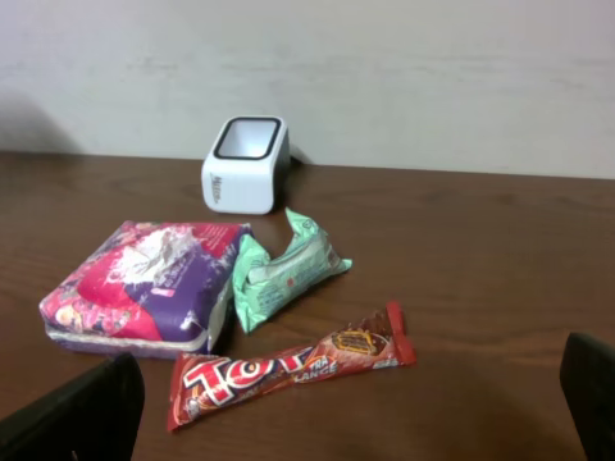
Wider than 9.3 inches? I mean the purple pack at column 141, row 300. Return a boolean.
False
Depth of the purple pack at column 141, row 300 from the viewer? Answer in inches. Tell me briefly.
Roughly 11.3 inches from the viewpoint.
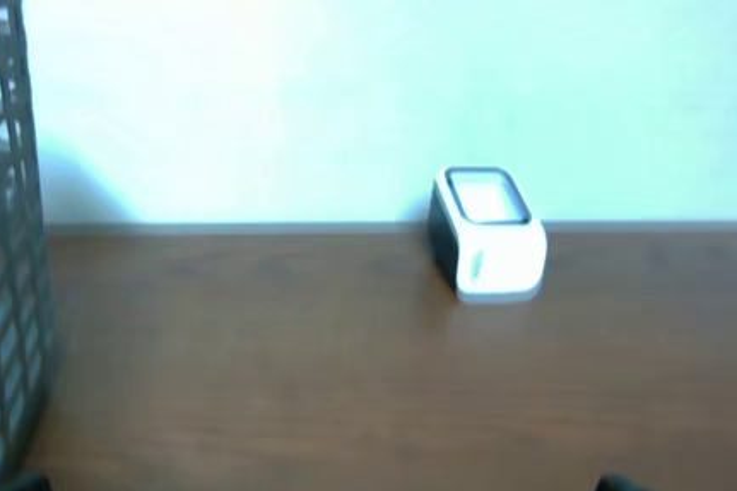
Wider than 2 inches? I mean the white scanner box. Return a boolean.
True
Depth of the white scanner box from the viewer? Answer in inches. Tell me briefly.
Roughly 20.1 inches from the viewpoint.
